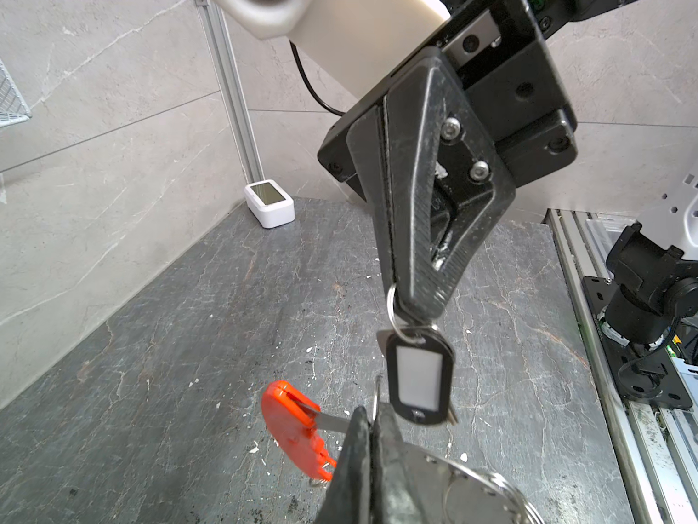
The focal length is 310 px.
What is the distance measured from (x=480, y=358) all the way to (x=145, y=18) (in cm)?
73.8

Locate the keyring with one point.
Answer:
(482, 490)

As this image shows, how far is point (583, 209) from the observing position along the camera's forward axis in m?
0.621

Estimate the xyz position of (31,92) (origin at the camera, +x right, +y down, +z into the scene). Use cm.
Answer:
(-40.6, -20.4, 42.4)

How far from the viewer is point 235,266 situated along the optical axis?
23.59 inches

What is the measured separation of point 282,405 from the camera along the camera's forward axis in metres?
0.144

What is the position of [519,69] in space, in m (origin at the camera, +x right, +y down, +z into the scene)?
(0.063, -0.067, 0.107)

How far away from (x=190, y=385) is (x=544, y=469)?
0.420m

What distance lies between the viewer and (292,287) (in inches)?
21.31

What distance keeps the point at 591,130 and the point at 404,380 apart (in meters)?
0.677

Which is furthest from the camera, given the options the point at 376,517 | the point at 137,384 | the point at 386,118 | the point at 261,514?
the point at 137,384

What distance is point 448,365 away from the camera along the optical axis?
90mm

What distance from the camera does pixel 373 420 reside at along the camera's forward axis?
8.6 centimetres

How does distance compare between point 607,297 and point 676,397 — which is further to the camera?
point 607,297

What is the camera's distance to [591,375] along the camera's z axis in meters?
0.366

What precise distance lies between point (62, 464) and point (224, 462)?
0.177 m

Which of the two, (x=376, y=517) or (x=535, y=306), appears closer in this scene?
(x=376, y=517)

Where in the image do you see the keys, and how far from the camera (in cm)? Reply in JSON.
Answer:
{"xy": [420, 371], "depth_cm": 9.4}

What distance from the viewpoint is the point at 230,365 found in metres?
0.438
